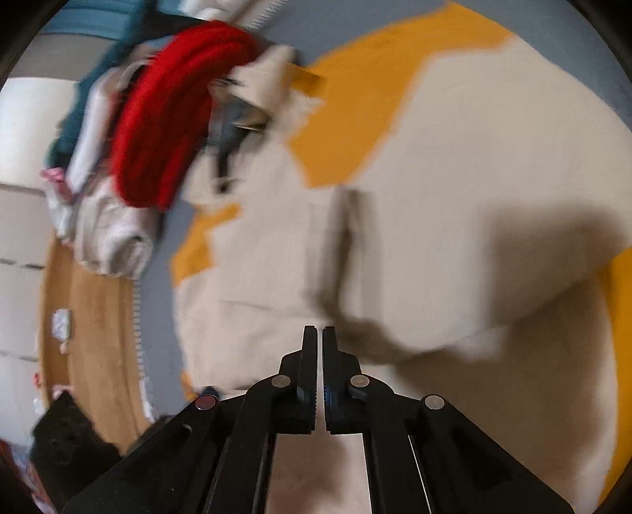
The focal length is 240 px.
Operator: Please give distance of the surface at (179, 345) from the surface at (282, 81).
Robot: 51.1 centimetres
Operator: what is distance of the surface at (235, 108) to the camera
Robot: 25.3 centimetres
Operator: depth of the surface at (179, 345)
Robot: 45.0 centimetres
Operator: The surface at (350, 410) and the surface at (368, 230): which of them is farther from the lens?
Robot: the surface at (368, 230)
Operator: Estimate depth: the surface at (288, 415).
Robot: 7.1 centimetres
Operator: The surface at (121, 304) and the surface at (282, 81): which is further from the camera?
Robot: the surface at (121, 304)
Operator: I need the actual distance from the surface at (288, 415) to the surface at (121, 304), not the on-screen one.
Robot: 127.7 centimetres
